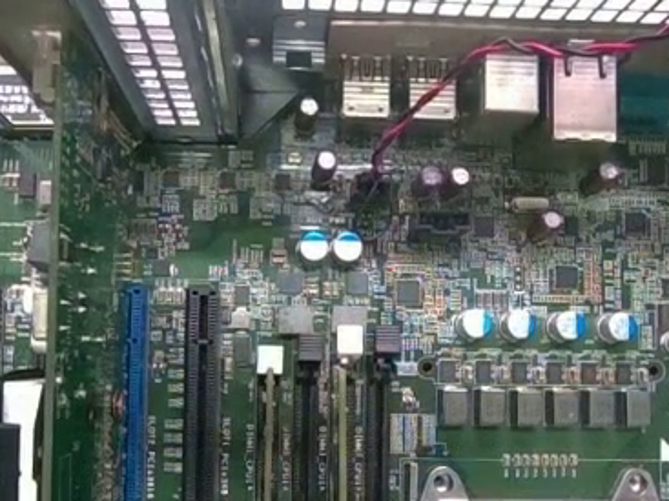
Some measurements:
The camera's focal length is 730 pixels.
Operator: How far from the camera would you say the point at 476,126 is?
Robot: 20.2 cm
Operator: How far from the camera would you say the white latch @ 350,341 is?
Robot: 18.7 cm
Operator: How far from the camera would you say the point at 123,148 is?
Robot: 18.2 cm
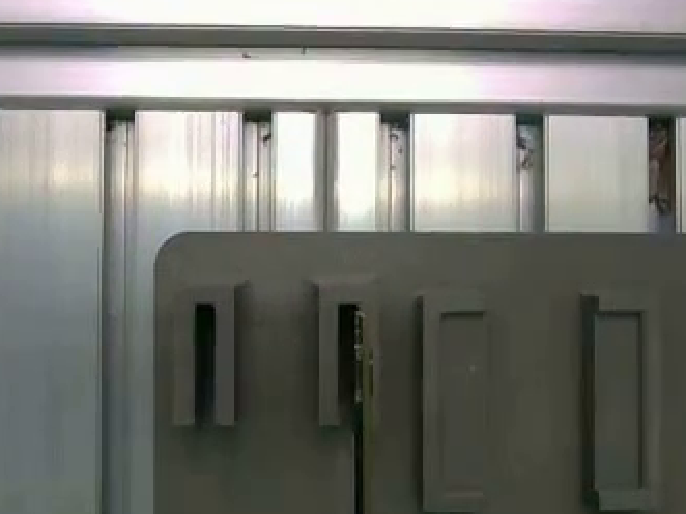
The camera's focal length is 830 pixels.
Operator: How far from the camera would you say the point at 401,48 is?
Robot: 24.5 cm
Operator: How far from the camera would you say the point at 655,247 is?
Robot: 23.8 cm
Operator: How far from the camera would you say the point at 380,185 is?
Robot: 24.1 cm
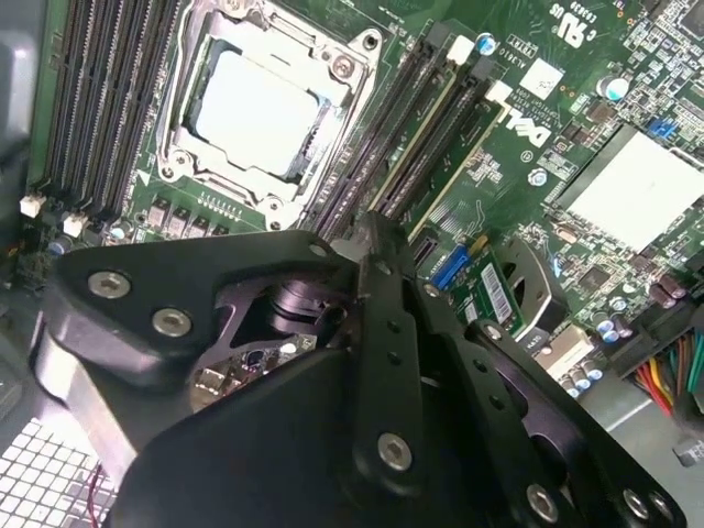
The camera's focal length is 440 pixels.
Operator: How far from the camera would you say the ram @ 436,139 is?
Robot: 18.5 cm
Operator: How far from the camera would you say the point at 637,285 is?
Robot: 22.2 cm
Operator: How far from the camera would you say the silver processor @ 257,110 is?
Robot: 18.1 cm
